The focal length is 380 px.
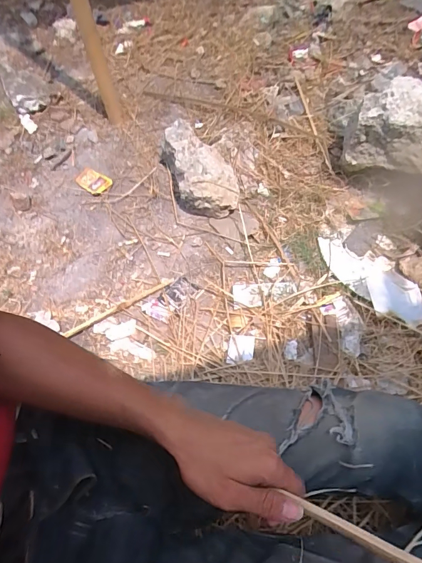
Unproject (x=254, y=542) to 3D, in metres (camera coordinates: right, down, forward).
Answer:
(0.053, 0.320, 0.462)

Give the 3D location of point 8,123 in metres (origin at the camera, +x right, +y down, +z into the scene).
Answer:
(-0.646, -0.504, 1.201)

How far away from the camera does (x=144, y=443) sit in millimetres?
456

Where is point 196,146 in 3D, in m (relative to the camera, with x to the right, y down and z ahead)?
(-0.039, -0.373, 1.042)

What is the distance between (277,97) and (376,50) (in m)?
0.42

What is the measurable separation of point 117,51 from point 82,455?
4.449ft

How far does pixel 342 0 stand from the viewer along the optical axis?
54.67 inches

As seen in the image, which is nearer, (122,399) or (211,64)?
(122,399)

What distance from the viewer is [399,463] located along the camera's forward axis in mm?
431

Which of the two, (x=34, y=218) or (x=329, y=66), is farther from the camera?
(x=329, y=66)

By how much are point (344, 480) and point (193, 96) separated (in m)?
1.20

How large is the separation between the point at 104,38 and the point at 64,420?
137.2 cm

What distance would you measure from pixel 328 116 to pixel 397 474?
101.8cm

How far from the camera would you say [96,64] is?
109.4cm

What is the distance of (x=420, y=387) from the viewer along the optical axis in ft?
2.46

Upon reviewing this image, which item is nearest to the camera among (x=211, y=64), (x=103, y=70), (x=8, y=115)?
(x=103, y=70)

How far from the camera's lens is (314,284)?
87.8 centimetres

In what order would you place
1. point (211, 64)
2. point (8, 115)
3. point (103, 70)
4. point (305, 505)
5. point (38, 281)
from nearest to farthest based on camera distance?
point (305, 505)
point (38, 281)
point (103, 70)
point (8, 115)
point (211, 64)

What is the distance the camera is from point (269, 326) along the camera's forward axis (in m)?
0.85

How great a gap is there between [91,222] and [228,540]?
2.717ft

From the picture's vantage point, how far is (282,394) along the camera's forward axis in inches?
19.40

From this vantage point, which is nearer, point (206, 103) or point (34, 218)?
point (34, 218)

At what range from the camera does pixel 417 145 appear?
2.883ft
